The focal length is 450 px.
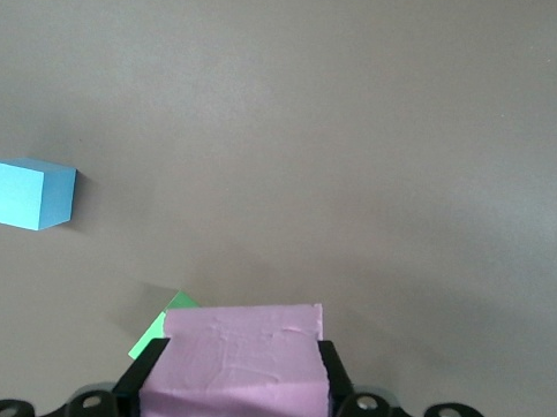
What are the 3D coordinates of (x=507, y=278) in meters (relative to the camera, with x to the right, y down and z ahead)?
(0.237, 0.072, 0.463)

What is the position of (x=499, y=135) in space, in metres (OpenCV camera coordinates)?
(0.218, -0.072, 0.443)

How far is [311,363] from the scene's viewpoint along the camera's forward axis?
139 mm

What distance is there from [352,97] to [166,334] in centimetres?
35.1

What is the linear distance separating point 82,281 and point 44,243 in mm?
60

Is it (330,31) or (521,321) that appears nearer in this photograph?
(330,31)

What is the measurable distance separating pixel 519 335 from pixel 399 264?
14.7cm

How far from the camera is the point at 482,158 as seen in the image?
448 millimetres

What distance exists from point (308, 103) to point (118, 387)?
0.372 m

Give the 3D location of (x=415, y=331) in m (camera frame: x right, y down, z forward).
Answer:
(0.146, 0.131, 0.478)

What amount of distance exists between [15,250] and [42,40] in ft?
0.763

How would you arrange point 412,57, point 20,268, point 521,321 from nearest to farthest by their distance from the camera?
point 412,57 < point 521,321 < point 20,268

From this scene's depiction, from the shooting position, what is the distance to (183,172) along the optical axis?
471 mm

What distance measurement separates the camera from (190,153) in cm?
46.7

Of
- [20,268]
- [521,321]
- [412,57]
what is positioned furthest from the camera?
[20,268]

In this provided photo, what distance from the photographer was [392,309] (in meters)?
0.477

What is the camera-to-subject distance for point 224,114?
0.459 m

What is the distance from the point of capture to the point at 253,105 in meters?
0.456

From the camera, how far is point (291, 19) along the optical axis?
44.1 centimetres

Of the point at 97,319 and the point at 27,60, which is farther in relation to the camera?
the point at 97,319

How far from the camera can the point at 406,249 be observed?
0.467m

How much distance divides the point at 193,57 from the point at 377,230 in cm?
26.0
